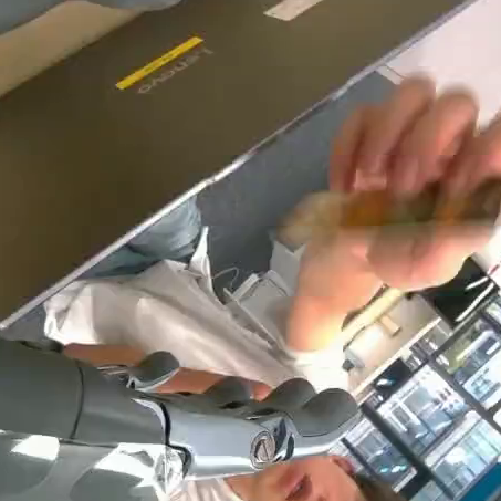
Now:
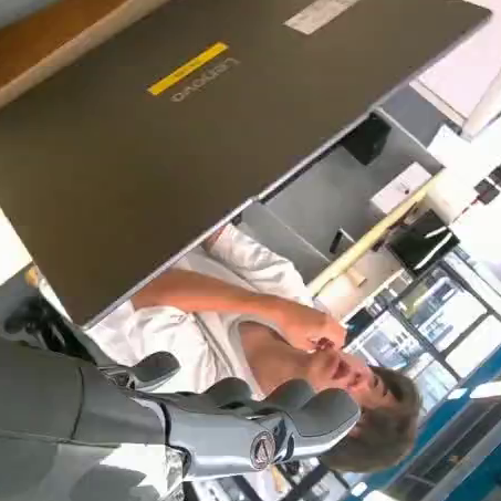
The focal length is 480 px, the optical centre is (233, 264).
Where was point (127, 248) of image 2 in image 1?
[63, 238]
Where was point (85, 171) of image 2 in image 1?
[38, 165]
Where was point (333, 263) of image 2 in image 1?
[364, 311]
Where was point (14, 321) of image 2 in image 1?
hidden
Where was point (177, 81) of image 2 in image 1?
[146, 74]
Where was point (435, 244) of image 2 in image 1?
[476, 296]
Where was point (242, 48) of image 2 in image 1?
[218, 38]
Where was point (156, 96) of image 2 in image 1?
[123, 91]
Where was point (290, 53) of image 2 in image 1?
[268, 39]
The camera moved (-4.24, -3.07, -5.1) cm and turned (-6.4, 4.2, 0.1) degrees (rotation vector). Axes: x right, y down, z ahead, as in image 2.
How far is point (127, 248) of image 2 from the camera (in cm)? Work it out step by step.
In image 1: (63, 238)
Lens distortion: small
Without the rotation = (63, 238) rotated by (6.4, -4.2, -0.1) degrees = (20, 182)
Disparity in x = 20 − 127 = -107 px
Pixels from centre = 20 − 233 = -213 px
Depth = (focal length × move right − pixels from centre × move ahead) / disparity = (480 × (-4.24) − (-213) × (-5.1)) / (-107) = (-2035.2 − 1086.3) / (-107) = -3121.5 / (-107) = 29.2 cm
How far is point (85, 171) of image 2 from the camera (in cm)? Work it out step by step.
In image 1: (38, 165)
Lens distortion: small
Without the rotation = (38, 165) rotated by (6.4, -4.2, -0.1) degrees = (-11, 103)
Disparity in x = -11 − 85 = -96 px
Pixels from centre = -11 − 233 = -244 px
Depth = (focal length × move right − pixels from centre × move ahead) / disparity = (480 × (-4.24) − (-244) × (-5.1)) / (-96) = (-2035.2 − 1244.4) / (-96) = -3279.6 / (-96) = 34.2 cm
